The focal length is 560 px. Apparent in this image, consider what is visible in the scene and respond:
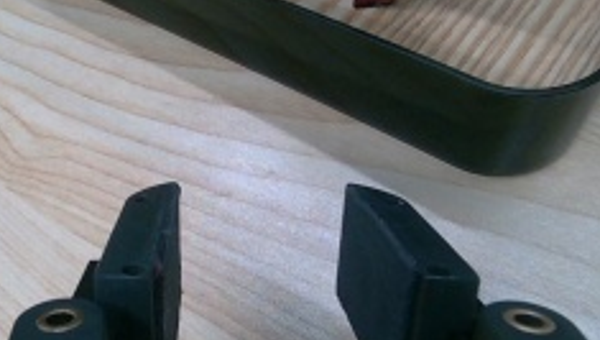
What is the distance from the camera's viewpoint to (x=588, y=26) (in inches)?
6.04

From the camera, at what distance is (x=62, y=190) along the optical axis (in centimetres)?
15.2

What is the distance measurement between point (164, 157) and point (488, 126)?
0.083 metres

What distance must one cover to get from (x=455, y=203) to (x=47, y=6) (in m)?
0.160

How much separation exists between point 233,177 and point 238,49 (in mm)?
41

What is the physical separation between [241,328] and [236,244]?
0.022 metres

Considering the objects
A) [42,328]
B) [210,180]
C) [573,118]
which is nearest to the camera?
[42,328]

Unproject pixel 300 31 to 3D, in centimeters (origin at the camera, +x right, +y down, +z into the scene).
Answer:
(-0.1, -3.4, 14.1)

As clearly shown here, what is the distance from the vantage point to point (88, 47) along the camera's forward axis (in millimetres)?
185

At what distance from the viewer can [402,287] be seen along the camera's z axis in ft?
0.257

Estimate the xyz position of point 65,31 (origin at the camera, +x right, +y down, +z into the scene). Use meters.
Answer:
(-0.083, -0.049, 0.191)

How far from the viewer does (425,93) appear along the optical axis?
0.130 m

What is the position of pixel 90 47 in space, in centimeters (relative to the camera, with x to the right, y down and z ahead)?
(-7.1, -4.2, 18.4)

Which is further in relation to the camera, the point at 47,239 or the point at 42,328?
the point at 47,239

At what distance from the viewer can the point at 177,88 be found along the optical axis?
0.556 ft

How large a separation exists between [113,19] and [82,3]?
0.057 feet

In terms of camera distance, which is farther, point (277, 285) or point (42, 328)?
point (277, 285)

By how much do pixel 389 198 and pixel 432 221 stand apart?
4.3 cm

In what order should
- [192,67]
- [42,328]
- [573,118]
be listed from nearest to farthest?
[42,328], [573,118], [192,67]

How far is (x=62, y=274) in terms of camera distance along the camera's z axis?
0.447 feet

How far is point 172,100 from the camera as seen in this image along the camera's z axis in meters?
0.167

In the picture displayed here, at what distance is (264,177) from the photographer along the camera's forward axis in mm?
148

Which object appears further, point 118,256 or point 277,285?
point 277,285
